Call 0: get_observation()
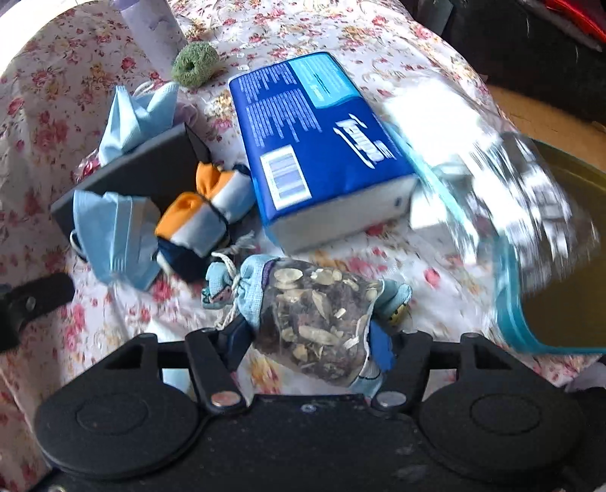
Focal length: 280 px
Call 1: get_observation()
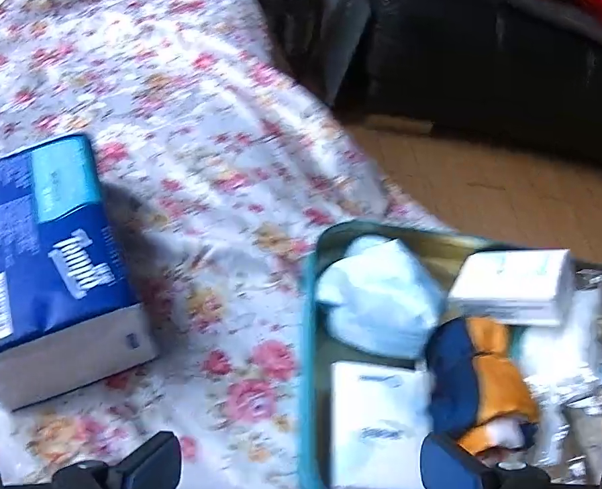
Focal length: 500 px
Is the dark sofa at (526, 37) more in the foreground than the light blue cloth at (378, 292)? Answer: Nope
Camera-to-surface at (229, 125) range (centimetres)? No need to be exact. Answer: 44
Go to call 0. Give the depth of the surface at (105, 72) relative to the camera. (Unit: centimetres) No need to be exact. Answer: 28
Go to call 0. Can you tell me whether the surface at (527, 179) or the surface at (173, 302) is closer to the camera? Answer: surface at (527, 179)
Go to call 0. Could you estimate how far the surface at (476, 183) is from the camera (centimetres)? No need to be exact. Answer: 13
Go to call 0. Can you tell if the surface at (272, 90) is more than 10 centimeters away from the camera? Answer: Yep
